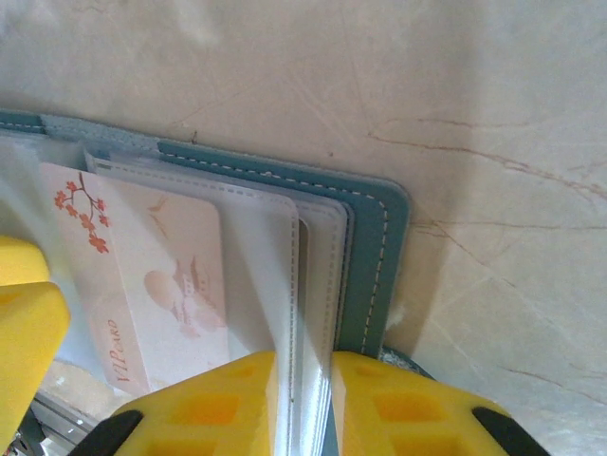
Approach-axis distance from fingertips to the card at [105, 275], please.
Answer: 2.0 cm.
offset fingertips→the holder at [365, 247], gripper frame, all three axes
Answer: 1.2 cm to the right / 3.6 cm up / 0.3 cm back.
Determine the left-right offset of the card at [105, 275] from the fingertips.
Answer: 5.6 cm to the left.
